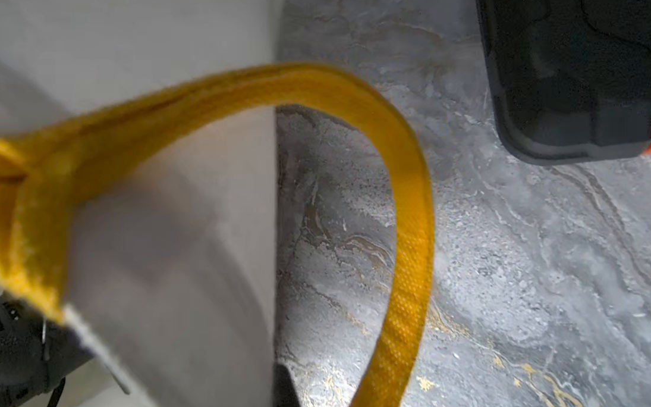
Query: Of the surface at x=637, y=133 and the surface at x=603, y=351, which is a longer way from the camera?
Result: the surface at x=603, y=351
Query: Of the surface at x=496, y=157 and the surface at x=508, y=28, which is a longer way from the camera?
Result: the surface at x=496, y=157
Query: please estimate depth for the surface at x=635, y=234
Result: 244mm
